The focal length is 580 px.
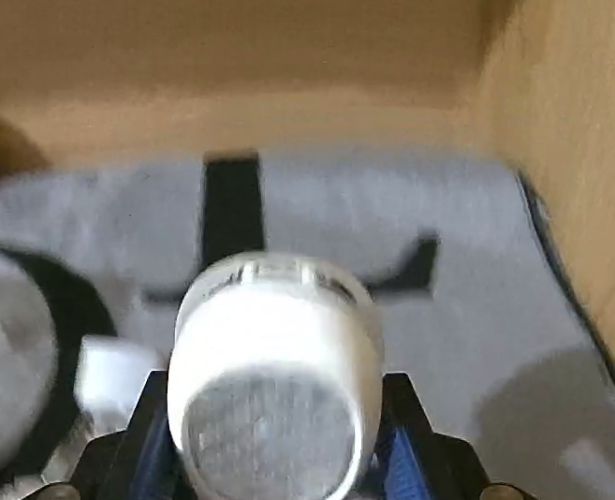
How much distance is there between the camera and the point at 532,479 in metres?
0.23

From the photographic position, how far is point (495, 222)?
35.2 cm

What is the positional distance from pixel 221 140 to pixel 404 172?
0.525ft

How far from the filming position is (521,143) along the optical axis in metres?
0.37

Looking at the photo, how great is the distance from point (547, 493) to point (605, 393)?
0.221 ft

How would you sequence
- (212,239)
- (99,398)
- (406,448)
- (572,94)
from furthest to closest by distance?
(212,239) > (572,94) > (99,398) > (406,448)

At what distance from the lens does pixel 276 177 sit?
404 mm

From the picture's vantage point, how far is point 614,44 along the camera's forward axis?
0.25 meters

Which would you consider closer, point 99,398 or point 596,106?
point 99,398

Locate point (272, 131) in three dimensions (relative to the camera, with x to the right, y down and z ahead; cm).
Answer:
(-2.8, -9.7, 46.3)

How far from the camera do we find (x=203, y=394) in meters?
0.09

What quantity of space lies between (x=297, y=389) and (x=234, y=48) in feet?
1.23

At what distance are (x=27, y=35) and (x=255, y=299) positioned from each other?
0.39m

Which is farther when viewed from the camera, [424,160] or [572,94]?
[424,160]

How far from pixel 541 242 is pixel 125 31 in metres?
0.33

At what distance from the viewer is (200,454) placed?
0.307ft

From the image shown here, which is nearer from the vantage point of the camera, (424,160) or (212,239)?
(212,239)

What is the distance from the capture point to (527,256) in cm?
33.7

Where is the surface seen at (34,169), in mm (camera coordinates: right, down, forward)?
(-235, -69, 453)

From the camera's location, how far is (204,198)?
0.39 meters

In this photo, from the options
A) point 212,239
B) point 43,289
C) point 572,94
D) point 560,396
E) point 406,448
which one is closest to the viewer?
point 406,448

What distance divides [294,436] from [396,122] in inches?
16.00

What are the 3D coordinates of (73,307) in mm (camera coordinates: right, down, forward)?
(-136, 34, 316)
